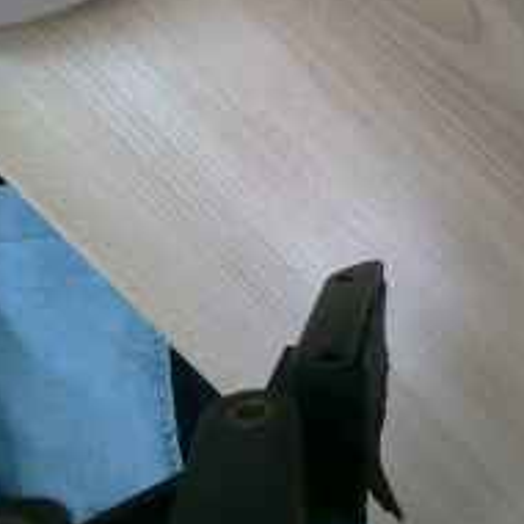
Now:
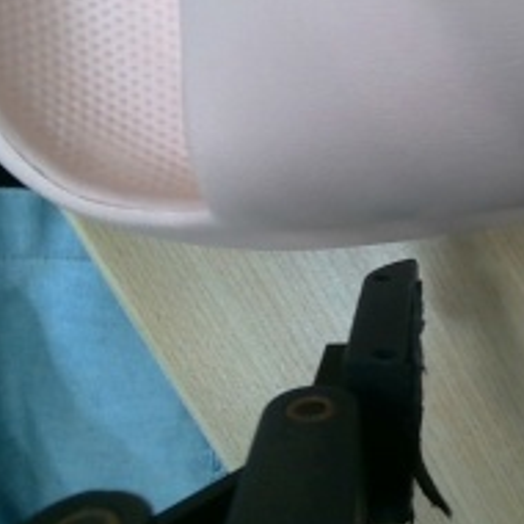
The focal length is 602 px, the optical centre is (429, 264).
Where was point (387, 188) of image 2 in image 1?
out of view
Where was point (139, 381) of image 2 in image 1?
[81, 332]
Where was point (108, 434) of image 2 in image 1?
[65, 387]
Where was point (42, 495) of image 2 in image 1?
[19, 460]
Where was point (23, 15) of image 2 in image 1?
out of view
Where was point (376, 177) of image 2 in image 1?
out of view
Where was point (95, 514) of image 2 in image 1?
on the gripper
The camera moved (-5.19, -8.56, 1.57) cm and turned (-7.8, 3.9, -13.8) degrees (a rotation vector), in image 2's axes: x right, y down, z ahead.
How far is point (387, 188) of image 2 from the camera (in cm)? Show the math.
Match in image 1: out of view, so can't triangulate
Estimated depth ≈ 7.8 cm
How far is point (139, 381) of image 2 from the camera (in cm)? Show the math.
Match in image 1: (81, 332)
Lens distortion: small
With the camera's turn undone = (81, 332) rotated by (7.8, -3.9, 13.8) degrees = (26, 158)
Shift in y = 158 − 381 = -223 px
Pixels from centre = 158 − 264 = -106 px
Depth = (focal length × move down − pixels from centre × move ahead) ÷ shift = (602 × (-8.56) − (-106) × 1.57) ÷ (-223) = (-5153.12 − (-166.42)) ÷ (-223) = -4986.7 ÷ (-223) = 22.4 cm
